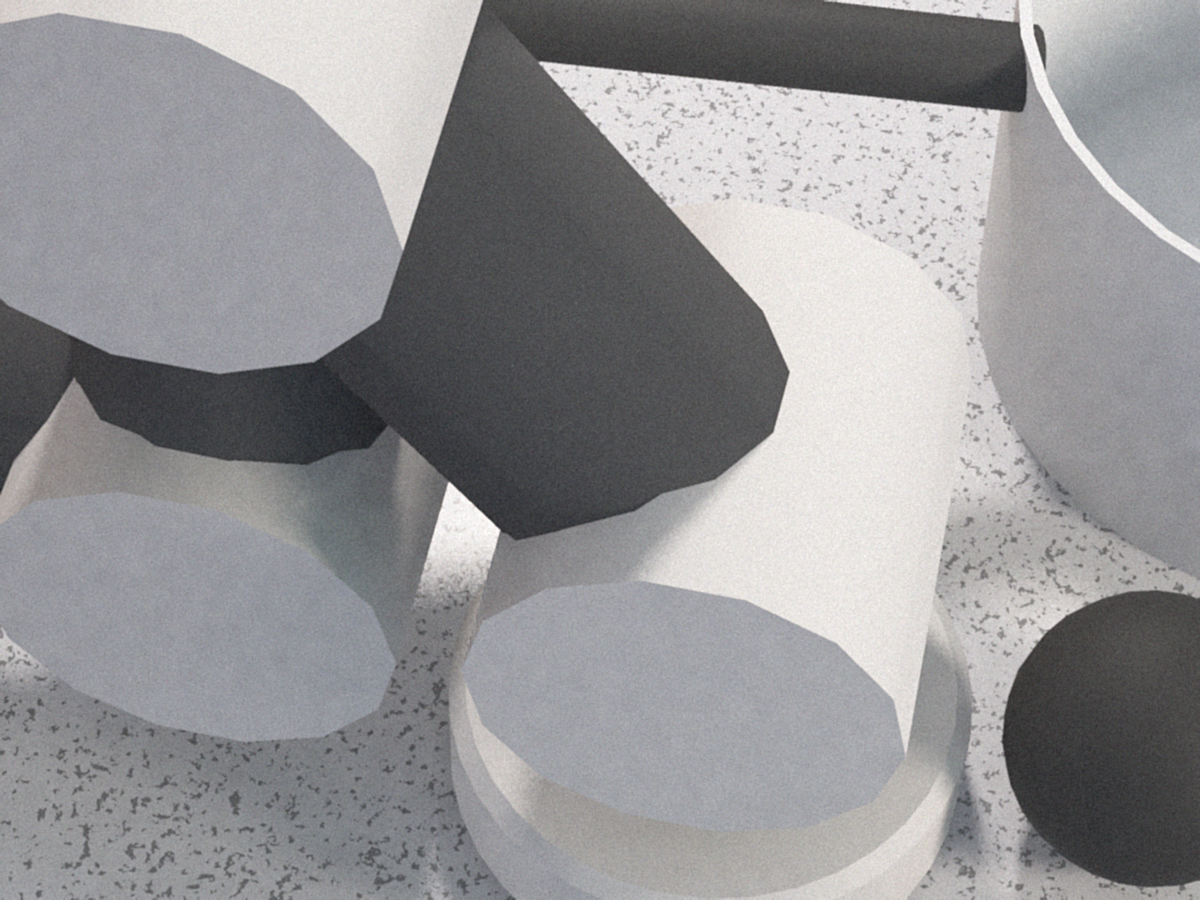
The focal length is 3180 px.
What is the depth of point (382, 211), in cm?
55.6
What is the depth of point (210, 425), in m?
0.66
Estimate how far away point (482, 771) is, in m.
0.74
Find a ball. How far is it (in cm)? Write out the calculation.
Location: (1113, 738)
Opposite edges: (1101, 599), (1101, 877)
Size in the image = 877 - 599 = 278 px
Physical size ≈ 6.4 cm
Distance from the camera = focal length * physical size / size in the image = 3180 * 6.4 / 278 = 73.2 cm
